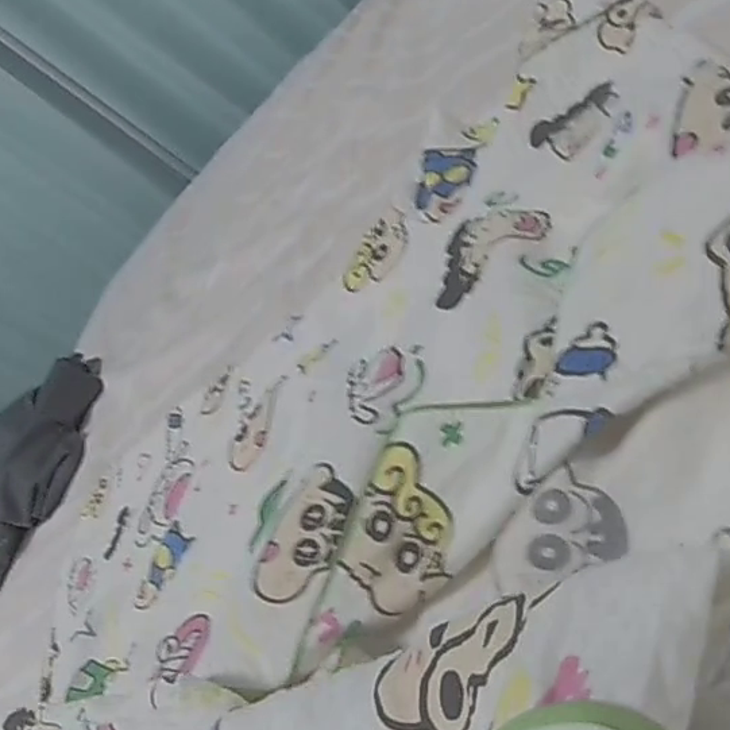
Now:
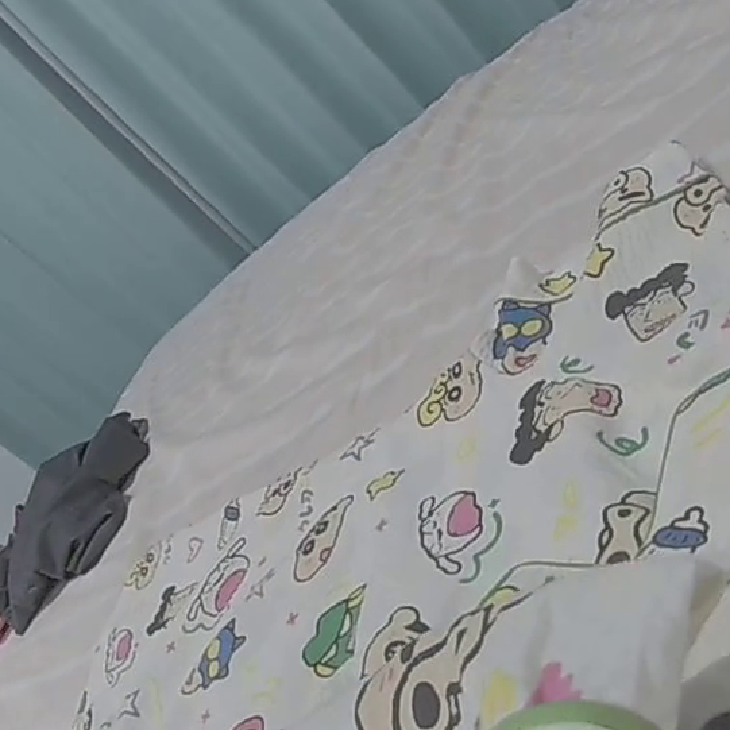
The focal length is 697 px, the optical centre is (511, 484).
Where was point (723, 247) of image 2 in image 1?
[650, 57]
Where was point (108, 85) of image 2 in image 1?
[29, 29]
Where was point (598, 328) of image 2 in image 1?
[522, 158]
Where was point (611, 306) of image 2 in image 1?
[535, 136]
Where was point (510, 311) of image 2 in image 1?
[433, 160]
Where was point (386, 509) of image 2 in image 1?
[316, 380]
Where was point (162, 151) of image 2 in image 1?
[92, 89]
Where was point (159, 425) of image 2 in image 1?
[111, 360]
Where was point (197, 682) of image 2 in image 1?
[149, 593]
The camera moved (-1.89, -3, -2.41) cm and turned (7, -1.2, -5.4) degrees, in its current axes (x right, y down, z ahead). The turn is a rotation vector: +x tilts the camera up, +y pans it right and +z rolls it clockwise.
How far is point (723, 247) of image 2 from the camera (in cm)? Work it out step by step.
In image 1: (650, 57)
Lens distortion: too large to triangulate
Estimated depth ~ 29.9 cm
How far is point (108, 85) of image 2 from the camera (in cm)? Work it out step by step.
In image 1: (29, 29)
Lens distortion: too large to triangulate
Estimated depth ~ 144.1 cm
